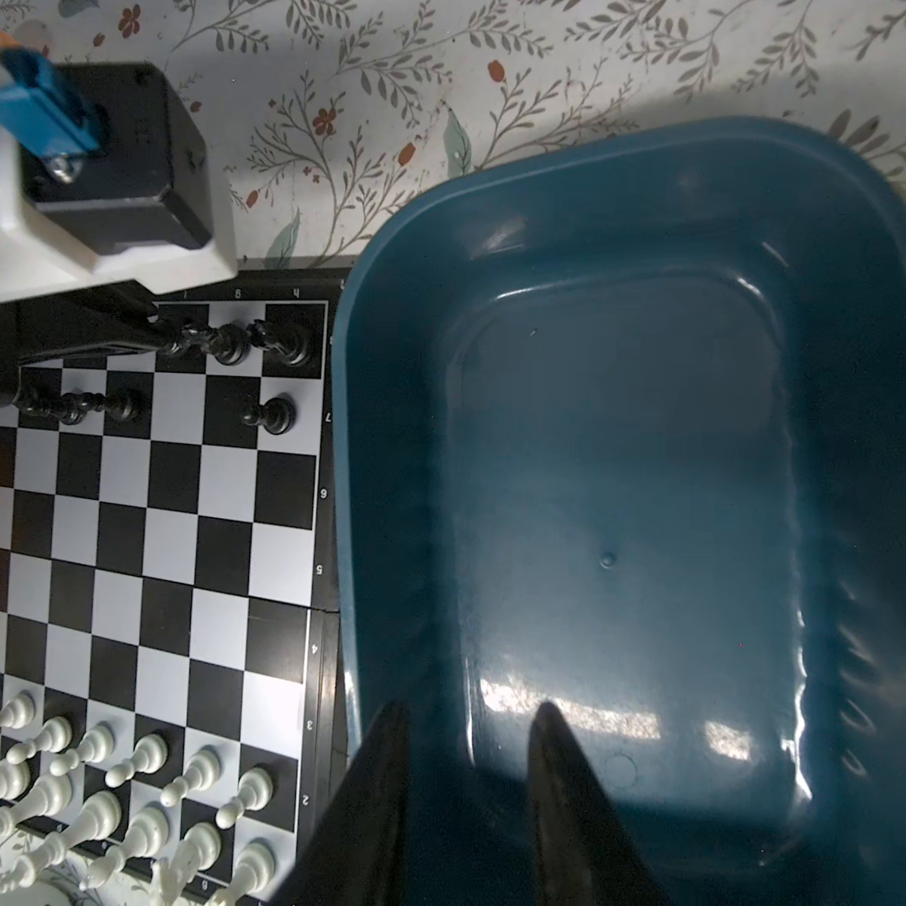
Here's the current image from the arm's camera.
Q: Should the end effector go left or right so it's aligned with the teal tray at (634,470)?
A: right
